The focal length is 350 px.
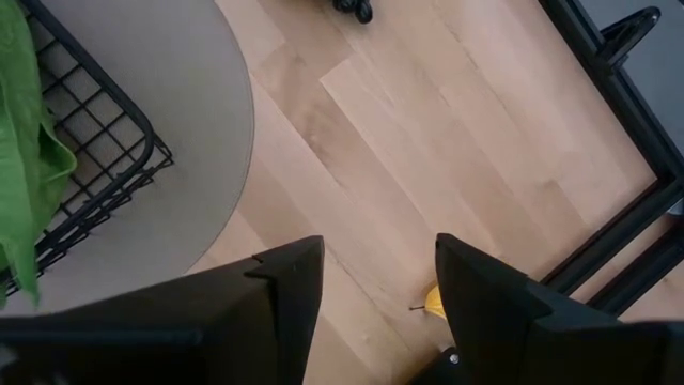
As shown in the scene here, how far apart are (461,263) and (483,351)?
20mm

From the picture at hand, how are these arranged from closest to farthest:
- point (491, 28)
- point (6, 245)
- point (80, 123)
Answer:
point (6, 245) < point (80, 123) < point (491, 28)

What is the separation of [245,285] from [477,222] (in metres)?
0.350

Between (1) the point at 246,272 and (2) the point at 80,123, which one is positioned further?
(2) the point at 80,123

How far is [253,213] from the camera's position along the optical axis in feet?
1.119

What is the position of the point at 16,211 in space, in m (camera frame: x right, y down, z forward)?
(-0.201, 0.012, 0.211)

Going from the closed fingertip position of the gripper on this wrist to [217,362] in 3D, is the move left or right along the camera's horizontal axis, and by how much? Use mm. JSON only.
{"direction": "left", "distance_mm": 25}

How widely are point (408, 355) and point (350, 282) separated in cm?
10.2

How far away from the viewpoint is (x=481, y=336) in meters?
0.076

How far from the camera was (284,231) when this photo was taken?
1.133 ft

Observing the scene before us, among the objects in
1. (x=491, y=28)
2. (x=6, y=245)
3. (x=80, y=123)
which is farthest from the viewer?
(x=491, y=28)

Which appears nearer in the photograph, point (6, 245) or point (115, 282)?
point (6, 245)

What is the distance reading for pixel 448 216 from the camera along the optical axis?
1.200ft

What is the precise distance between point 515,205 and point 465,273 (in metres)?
0.333

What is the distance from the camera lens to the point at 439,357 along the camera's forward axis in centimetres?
35.5

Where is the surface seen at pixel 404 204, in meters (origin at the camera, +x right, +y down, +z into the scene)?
(0.065, 0.014, 0.360)

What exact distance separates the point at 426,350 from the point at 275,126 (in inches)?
11.10

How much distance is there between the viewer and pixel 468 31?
0.364 meters

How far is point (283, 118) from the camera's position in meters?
0.343

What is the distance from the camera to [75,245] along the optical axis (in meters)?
0.322

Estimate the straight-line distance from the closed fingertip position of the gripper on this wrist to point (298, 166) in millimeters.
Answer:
246

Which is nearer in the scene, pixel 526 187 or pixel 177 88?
pixel 177 88

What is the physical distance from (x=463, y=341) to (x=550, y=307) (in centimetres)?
2.9

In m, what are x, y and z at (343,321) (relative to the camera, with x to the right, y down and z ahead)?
(0.002, 0.133, 0.355)

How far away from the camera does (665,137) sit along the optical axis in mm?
371

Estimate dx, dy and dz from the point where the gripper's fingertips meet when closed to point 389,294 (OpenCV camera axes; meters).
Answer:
(0.039, 0.089, 0.251)

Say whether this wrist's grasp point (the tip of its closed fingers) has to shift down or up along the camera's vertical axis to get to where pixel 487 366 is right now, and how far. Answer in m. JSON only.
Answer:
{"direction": "down", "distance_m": 0.019}
